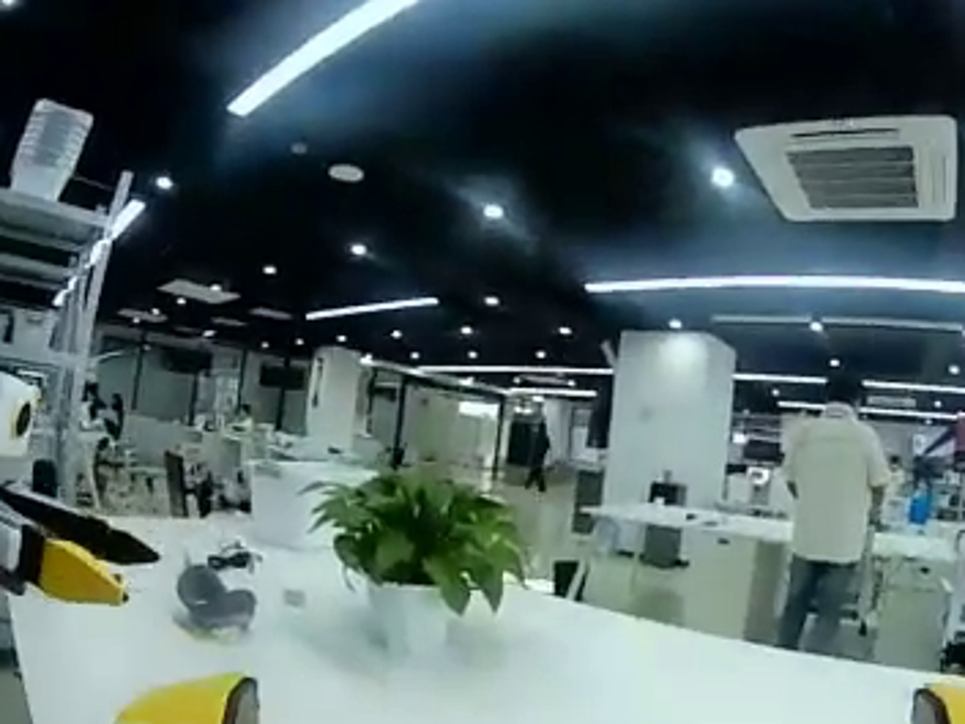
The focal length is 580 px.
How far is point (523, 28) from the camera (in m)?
1.950
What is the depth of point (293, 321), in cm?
594.3
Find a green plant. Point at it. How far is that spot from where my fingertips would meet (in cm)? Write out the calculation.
Where the fingertips would meet: at (616, 668), depth ~ 12.8 cm
Green plant: at (411, 528), depth ~ 87.7 cm
Ahead = object depth - fingertip depth = 87.7 - 12.8 = 74.9 cm
Right of the fingertips ~ -25.8 cm
Down from the fingertips ~ 9.5 cm
Total distance = sqrt(ahead**2 + right**2 + down**2) = sqrt(74.9**2 + (-25.8)**2 + 9.5**2) = 79.8 cm
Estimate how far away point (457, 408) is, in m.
5.984
